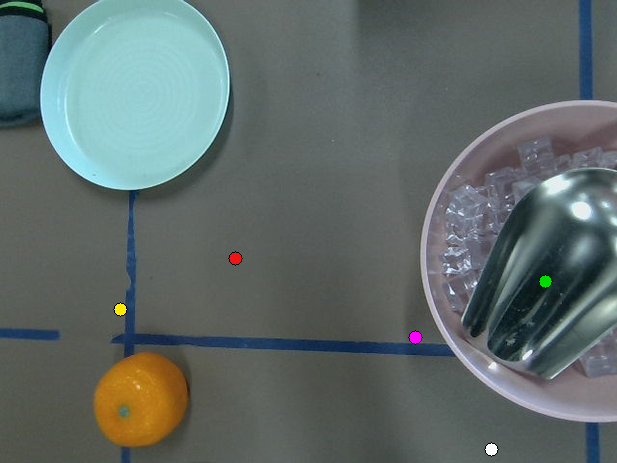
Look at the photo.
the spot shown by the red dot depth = 0.412 metres.
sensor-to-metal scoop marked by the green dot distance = 0.296 metres.
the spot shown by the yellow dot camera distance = 0.425 metres.
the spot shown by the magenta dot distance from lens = 0.386 metres.
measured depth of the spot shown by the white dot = 0.372 metres.
